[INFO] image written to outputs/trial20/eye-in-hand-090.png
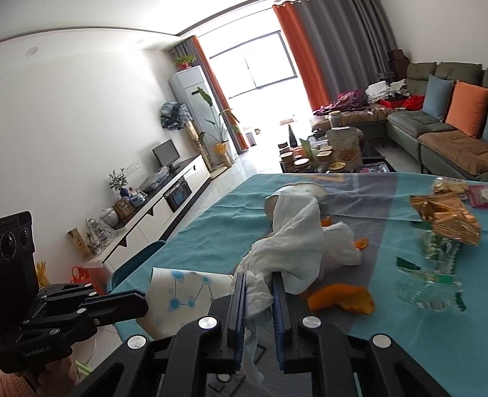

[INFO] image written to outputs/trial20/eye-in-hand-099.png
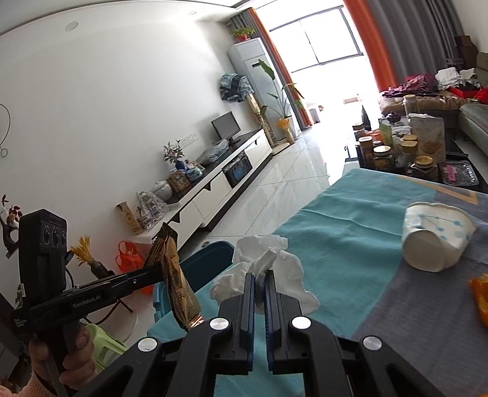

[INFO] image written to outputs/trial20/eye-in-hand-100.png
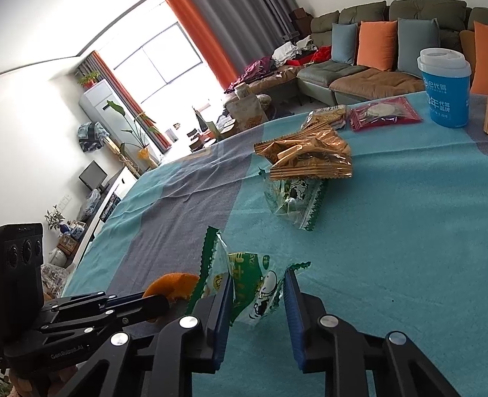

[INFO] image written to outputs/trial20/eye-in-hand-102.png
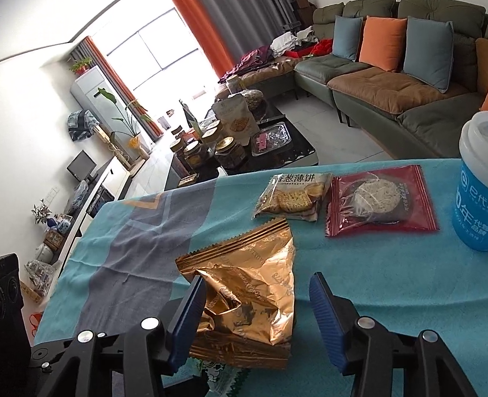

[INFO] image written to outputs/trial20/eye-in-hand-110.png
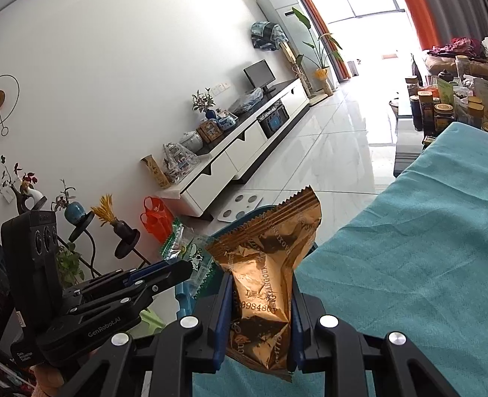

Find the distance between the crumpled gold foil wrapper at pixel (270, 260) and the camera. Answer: I'd say 11 cm.
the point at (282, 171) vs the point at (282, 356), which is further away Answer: The point at (282, 171) is further.
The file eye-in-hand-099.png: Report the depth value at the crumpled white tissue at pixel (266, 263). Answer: Its depth is about 12 cm.
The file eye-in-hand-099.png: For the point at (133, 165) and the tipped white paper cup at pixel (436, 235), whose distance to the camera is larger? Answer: The more distant is the point at (133, 165).
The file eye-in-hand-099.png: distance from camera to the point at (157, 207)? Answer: It's roughly 177 cm from the lens.
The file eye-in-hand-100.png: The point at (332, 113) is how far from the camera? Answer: Depth: 24 cm.
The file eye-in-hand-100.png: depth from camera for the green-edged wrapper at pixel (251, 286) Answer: 10 cm.
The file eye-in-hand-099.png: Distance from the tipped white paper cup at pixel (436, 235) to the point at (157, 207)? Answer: Close to 184 cm.
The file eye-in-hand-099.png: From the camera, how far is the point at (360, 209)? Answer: About 28 cm from the camera.
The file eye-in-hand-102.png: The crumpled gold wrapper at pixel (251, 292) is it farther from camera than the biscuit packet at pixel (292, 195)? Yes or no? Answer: No.
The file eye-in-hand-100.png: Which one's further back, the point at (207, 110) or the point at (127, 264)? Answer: The more distant is the point at (207, 110).
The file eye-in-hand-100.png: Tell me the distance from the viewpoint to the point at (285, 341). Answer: That's 11 cm.
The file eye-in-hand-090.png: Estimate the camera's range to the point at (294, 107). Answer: It's roughly 401 cm from the lens.
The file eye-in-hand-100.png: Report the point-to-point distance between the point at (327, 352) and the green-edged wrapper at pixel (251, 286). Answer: About 5 cm, straight-line.
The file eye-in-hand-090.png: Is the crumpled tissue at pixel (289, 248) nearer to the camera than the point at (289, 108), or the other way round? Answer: That would be the crumpled tissue at pixel (289, 248).
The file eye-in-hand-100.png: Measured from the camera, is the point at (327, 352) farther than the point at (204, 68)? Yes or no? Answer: No.
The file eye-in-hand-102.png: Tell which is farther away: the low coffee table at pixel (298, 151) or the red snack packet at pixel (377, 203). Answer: My answer is the low coffee table.
